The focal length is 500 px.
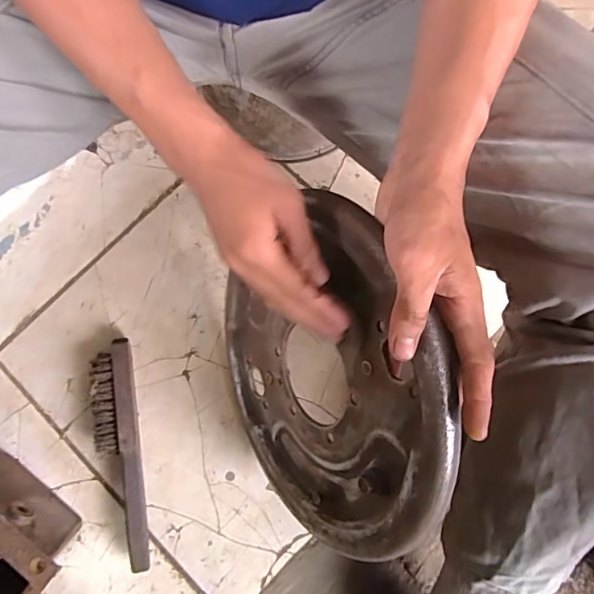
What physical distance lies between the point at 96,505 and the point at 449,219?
487mm

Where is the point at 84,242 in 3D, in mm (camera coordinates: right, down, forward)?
(-260, -67, 619)

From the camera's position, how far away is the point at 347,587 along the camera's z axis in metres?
0.53

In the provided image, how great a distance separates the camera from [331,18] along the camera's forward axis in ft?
1.26

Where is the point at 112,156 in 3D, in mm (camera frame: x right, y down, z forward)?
(-233, -179, 643)

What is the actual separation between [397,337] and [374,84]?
0.20 m

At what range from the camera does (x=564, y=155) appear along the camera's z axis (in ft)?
1.02

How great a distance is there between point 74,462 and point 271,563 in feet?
0.80

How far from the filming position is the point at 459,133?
299 millimetres

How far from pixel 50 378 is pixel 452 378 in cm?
47.4

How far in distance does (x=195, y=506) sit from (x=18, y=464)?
0.681 feet

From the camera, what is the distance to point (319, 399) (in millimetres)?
563

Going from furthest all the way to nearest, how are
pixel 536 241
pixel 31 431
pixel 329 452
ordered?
1. pixel 31 431
2. pixel 329 452
3. pixel 536 241

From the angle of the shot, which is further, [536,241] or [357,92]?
[357,92]

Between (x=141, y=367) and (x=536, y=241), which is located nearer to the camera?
(x=536, y=241)

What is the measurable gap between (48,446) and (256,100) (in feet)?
1.46

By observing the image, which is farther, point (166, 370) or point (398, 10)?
point (166, 370)

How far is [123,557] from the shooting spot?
0.53m

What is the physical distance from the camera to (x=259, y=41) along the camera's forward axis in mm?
401

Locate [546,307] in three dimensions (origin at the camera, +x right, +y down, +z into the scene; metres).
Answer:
(0.172, 0.007, 0.339)

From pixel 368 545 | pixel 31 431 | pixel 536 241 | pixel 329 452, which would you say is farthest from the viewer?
pixel 31 431

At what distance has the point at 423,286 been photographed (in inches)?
11.04

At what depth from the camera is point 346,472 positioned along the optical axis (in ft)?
1.36
